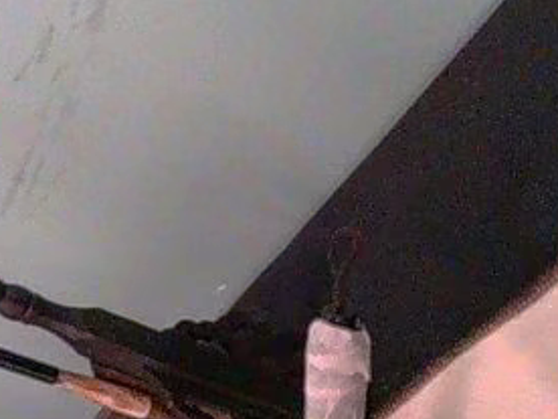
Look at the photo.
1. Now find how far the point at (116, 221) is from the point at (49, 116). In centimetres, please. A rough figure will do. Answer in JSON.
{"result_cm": 8}
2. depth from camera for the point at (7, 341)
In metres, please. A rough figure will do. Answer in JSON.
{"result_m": 0.54}
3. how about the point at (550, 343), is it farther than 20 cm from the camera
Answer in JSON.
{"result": true}
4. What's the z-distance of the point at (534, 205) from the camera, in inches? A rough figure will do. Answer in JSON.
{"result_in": 12}
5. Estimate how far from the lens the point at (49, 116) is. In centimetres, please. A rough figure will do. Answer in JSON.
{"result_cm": 42}
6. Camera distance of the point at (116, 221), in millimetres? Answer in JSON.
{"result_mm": 473}
